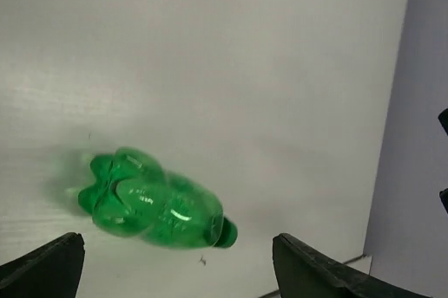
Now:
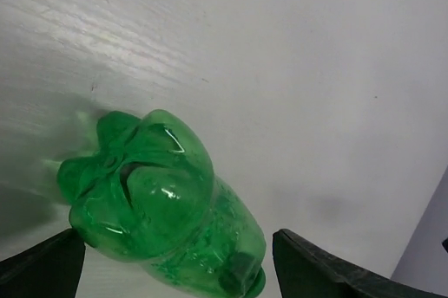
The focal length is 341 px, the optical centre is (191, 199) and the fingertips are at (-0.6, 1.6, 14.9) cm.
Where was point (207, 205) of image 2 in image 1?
[169, 192]
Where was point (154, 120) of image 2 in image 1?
[120, 154]
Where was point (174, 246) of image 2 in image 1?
[155, 216]
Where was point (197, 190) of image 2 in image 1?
[159, 185]
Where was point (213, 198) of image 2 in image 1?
[168, 185]
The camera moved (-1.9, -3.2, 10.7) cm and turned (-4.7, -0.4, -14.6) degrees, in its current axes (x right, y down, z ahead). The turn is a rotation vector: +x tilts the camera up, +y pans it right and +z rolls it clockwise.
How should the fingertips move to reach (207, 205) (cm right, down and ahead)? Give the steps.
Same point in image 1: (169, 192)
Lens distortion: small
Corrected for the turn = (169, 192) rotated by (4.7, 0.4, 14.6) degrees = (177, 159)
Shift in y = 159 - 205 = -46 px
Pixels from centre = 159 - 199 = -40 px
Depth = (focal length · move down - pixels from centre · move ahead) / shift = (341 · (-3.2) - (-40) · 10.7) / (-46) = (-1091.2 - (-428)) / (-46) = -663.2 / (-46) = 14.4 cm
Right of the camera = (x - centre x) · depth / focal length = (207 - 191) · 14.4 / 341 = 0.7 cm
Down from the camera = (y - centre y) · depth / focal length = (205 - 199) · 14.4 / 341 = 0.3 cm
From the fingertips = (right, down, depth) - fingertips = (0.7, 0.3, 14.4) - (-0.6, 1.6, 14.9) = (1.3, -1.3, -0.5) cm
Would closing now pinch that exact spot? maybe
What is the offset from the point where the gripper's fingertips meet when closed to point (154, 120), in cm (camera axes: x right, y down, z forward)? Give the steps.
Same point in image 1: (120, 154)
Lens distortion: too large to triangulate
Estimated depth ≈ 13.2 cm
Right of the camera = (x - centre x) · depth / focal length = (154 - 191) · 13.2 / 341 = -1.4 cm
Down from the camera = (y - centre y) · depth / focal length = (120 - 199) · 13.2 / 341 = -3.1 cm
From the fingertips = (right, down, depth) - fingertips = (-1.4, -3.1, 13.2) - (-0.6, 1.6, 14.9) = (-0.8, -4.7, -1.7) cm
Would closing now pinch that exact spot? no
